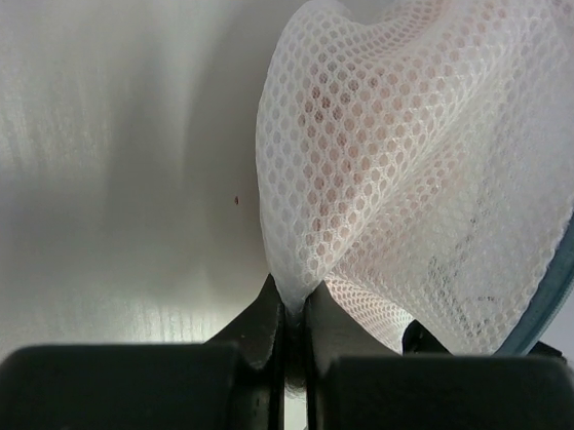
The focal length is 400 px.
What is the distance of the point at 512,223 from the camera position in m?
0.112

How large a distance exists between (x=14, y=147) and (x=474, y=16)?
0.115 m

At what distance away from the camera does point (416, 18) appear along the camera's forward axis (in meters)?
0.110

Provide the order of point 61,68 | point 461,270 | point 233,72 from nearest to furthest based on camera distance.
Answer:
point 61,68, point 461,270, point 233,72

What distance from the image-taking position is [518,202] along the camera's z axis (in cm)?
11.1

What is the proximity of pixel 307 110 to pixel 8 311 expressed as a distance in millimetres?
93

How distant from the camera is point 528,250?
0.363ft

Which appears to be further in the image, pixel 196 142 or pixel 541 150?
pixel 196 142

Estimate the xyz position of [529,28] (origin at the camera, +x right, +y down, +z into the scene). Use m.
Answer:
(0.062, -0.048, 0.101)

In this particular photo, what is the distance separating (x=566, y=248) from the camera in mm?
107

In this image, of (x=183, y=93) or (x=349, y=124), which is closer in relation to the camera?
(x=349, y=124)

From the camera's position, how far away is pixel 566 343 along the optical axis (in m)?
0.658

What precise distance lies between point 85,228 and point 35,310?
25 millimetres

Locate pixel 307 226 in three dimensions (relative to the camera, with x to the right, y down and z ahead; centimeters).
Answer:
(0.5, 0.3, 10.4)

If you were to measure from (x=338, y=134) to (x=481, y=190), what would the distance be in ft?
0.155

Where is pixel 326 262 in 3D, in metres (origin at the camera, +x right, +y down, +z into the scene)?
(0.010, 0.013, 0.107)

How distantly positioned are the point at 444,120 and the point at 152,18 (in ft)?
0.276

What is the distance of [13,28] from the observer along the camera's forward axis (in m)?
0.089

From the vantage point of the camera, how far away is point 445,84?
0.098 meters

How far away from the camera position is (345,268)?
0.444 feet

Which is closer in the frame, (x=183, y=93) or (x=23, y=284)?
(x=23, y=284)

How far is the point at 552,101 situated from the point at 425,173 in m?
0.037

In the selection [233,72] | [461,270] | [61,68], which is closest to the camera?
[61,68]
